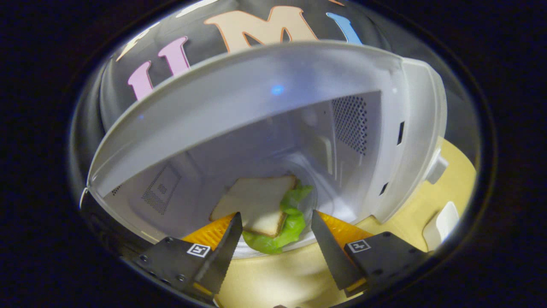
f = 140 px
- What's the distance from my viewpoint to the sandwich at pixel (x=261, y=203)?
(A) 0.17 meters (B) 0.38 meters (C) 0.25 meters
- A
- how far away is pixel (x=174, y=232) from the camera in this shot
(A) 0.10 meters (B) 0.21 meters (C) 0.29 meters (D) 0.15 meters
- D
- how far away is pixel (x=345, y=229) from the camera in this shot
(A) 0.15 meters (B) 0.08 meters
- B
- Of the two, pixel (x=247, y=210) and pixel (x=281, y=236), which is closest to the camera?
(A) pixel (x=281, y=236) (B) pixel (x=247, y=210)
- A
